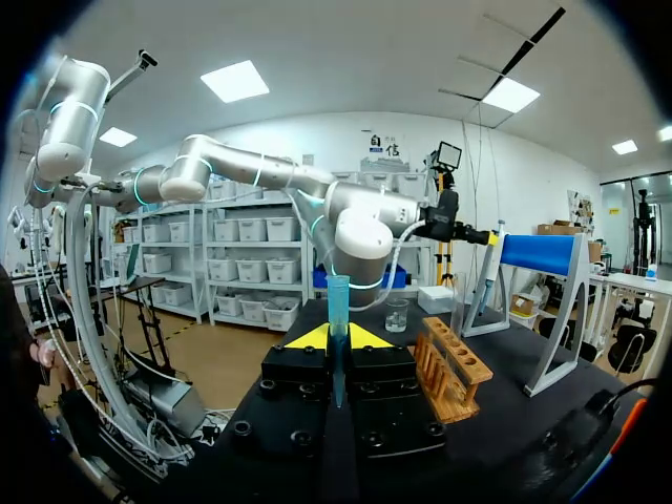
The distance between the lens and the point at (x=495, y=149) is 240.1 cm.
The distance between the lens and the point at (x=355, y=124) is 249.3 cm.
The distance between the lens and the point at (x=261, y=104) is 220.6 cm.
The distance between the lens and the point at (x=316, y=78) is 180.6 cm.
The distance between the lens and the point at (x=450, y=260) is 207.3 cm.
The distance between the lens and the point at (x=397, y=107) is 233.7 cm.
